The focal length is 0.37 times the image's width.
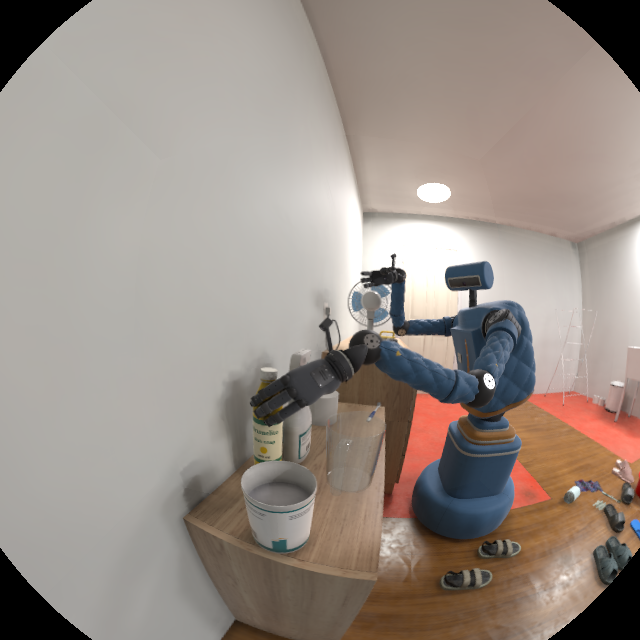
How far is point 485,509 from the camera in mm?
601

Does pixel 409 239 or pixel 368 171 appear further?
pixel 409 239

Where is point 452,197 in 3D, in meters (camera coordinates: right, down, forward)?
(1.592, -1.472, 2.270)

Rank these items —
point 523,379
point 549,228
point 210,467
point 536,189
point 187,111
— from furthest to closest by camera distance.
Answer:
point 549,228 > point 536,189 > point 523,379 > point 210,467 > point 187,111

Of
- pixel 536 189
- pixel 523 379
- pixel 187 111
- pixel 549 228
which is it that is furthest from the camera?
pixel 549 228

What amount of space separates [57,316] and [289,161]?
0.70 metres

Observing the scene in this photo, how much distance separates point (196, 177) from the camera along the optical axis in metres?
0.29

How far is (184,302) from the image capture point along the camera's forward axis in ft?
1.01

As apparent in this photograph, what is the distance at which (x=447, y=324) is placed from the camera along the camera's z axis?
1.09m

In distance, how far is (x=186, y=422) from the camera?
12.07 inches

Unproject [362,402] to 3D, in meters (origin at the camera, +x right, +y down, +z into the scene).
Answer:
(0.207, 0.402, 1.093)

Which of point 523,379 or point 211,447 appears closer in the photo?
point 211,447

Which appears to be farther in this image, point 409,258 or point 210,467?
point 409,258

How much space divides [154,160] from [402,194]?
9.404ft

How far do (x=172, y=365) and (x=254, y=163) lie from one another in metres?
0.44

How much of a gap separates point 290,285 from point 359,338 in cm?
34.2

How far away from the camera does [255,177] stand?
0.45 meters

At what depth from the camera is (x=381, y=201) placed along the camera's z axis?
2714mm

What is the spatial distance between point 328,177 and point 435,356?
2639mm

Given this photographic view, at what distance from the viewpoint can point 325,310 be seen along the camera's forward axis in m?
1.17

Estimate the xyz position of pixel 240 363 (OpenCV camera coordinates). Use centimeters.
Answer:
(-16.4, 9.0, 46.5)

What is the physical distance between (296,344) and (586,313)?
454.4cm

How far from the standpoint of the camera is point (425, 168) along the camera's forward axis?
6.051 ft
